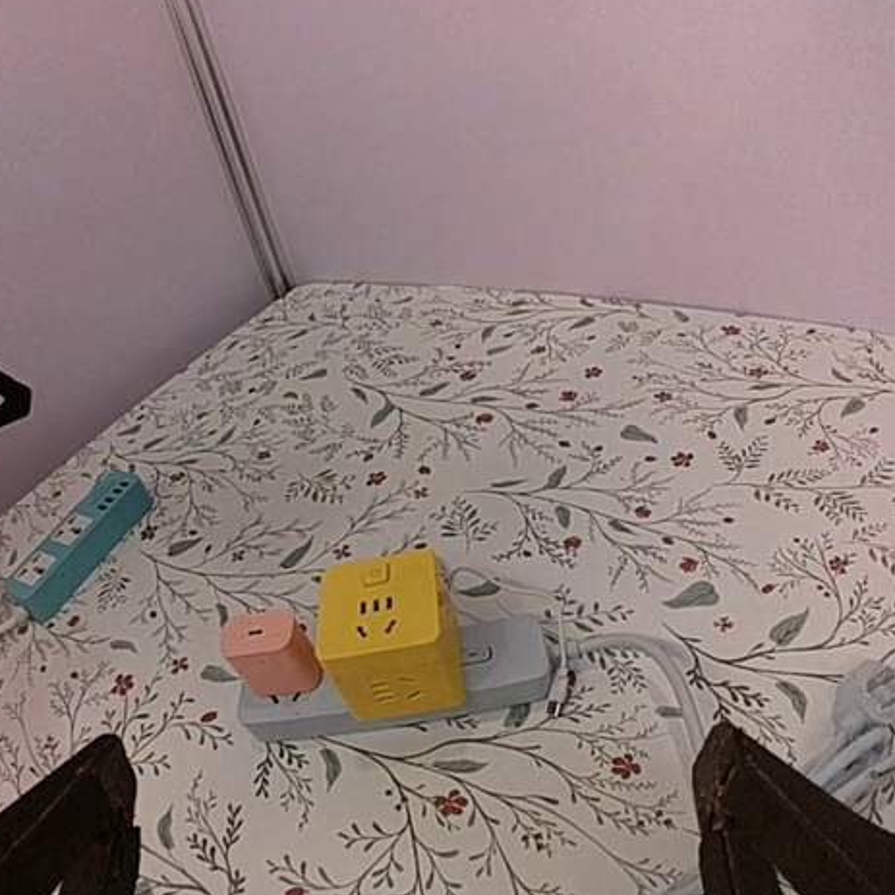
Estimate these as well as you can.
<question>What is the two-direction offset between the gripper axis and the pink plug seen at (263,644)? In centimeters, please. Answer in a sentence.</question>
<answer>In the gripper's own frame, pointing the fingers straight at the pink plug seen at (263,644) calls for a shift of 7.3 cm left and 14.4 cm down.</answer>
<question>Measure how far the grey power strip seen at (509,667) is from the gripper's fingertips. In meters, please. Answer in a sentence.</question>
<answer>From the end effector fingertips to the grey power strip seen at (509,667) it is 0.244 m.</answer>
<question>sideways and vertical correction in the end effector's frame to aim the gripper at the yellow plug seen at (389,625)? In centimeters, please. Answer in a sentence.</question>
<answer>The in-plane displacement from the gripper axis to the yellow plug seen at (389,625) amounts to 0.8 cm left and 11.3 cm down.</answer>
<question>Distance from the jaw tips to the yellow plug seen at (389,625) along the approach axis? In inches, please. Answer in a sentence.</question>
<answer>The forward distance from the fingertips along the approach axis to the yellow plug seen at (389,625) is 6.6 in.</answer>
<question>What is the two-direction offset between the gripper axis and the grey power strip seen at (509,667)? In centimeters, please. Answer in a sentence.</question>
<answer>In the end effector's frame, pointing the fingers straight at the grey power strip seen at (509,667) calls for a shift of 5.3 cm right and 15.5 cm down.</answer>
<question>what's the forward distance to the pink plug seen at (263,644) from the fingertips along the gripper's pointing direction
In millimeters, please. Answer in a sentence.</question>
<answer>Along the tool axis, the pink plug seen at (263,644) sits beyond the tool tip by 185 mm.</answer>
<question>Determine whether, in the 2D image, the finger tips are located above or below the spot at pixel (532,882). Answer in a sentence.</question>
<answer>In the 2D image, the finger tips are above the spot at pixel (532,882).</answer>
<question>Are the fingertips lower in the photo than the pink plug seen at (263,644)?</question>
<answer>Yep.</answer>
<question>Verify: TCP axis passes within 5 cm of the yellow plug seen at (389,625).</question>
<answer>Nope.</answer>
